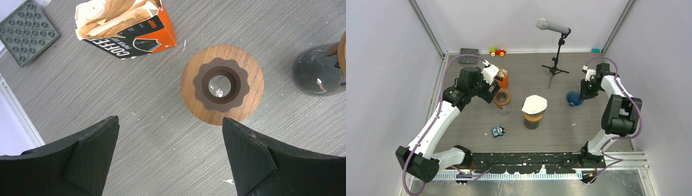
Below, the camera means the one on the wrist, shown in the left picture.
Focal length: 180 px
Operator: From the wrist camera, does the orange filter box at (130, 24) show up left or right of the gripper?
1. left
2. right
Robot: 1. left
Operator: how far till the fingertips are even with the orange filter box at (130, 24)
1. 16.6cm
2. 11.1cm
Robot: 1. 16.6cm
